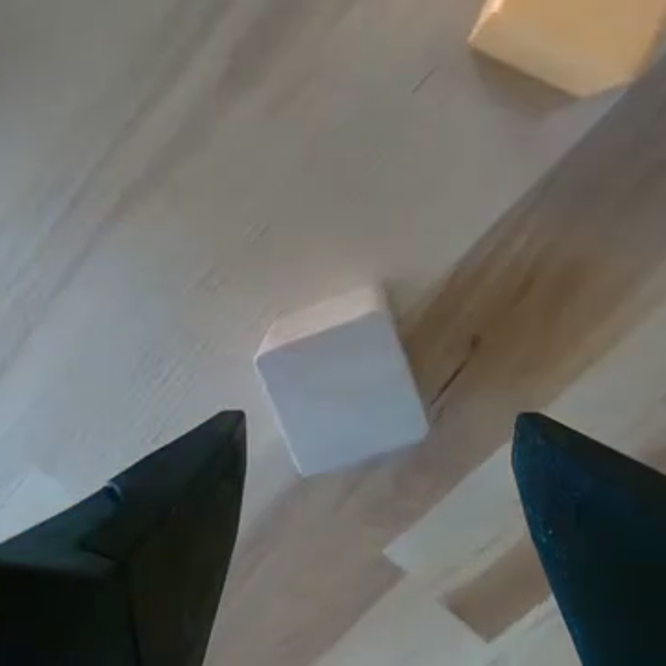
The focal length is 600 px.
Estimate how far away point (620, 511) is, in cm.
7.3
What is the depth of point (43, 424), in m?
0.156
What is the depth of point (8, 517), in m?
0.164
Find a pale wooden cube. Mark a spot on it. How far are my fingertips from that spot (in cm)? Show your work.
Where the fingertips would meet: pixel (391, 443), depth ~ 11.0 cm
Pale wooden cube: pixel (341, 385), depth ~ 12.2 cm
Forward = object depth - fingertip depth = 12.2 - 11.0 = 1.2 cm
Right of the fingertips ~ -0.9 cm
Down from the fingertips ~ -1.0 cm
Distance = sqrt(forward**2 + right**2 + down**2) = sqrt(1.2**2 + (-0.9)**2 + (-1.0)**2) = 1.8 cm
